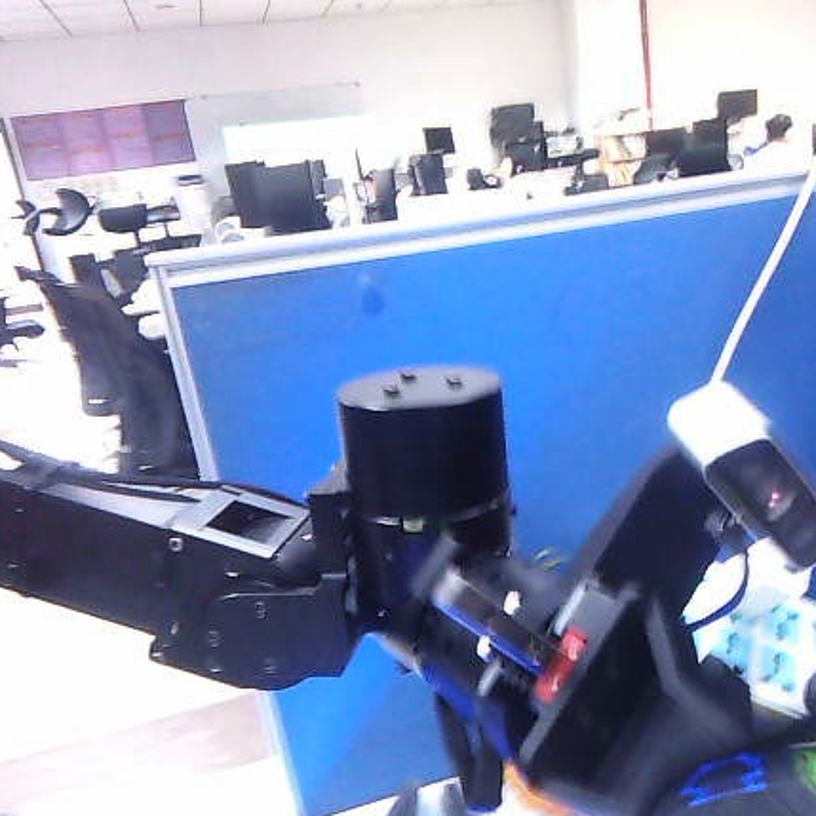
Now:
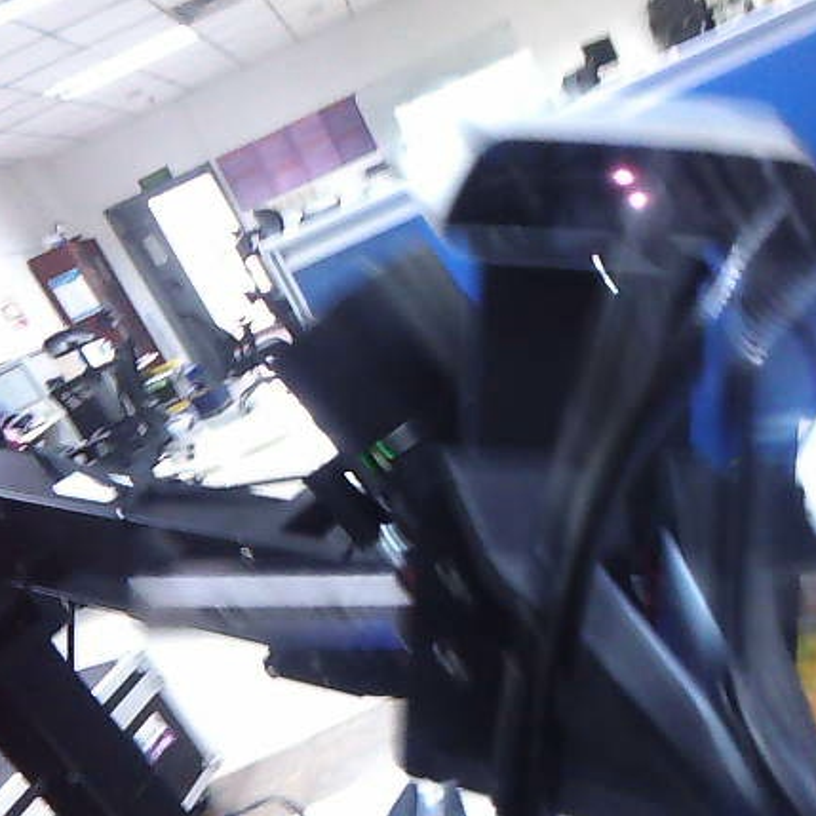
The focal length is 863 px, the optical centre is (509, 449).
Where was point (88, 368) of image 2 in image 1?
out of view
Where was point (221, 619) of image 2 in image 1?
moved
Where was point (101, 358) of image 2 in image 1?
out of view
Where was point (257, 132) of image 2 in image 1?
[67, 104]
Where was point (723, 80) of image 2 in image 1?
[595, 233]
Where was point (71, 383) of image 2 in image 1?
out of view
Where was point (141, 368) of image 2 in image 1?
out of view
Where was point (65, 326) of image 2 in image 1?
out of view
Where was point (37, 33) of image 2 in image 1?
out of view
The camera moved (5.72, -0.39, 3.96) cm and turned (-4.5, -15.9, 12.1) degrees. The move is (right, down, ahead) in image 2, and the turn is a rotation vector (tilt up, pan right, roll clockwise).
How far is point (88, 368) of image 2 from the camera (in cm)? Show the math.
Match in image 1: out of view, so can't triangulate
Depth by eye ~ 602.7 cm
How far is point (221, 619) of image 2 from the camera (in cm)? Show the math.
Match in image 1: it moved, so can't triangulate
Depth by eye ~ 30.7 cm
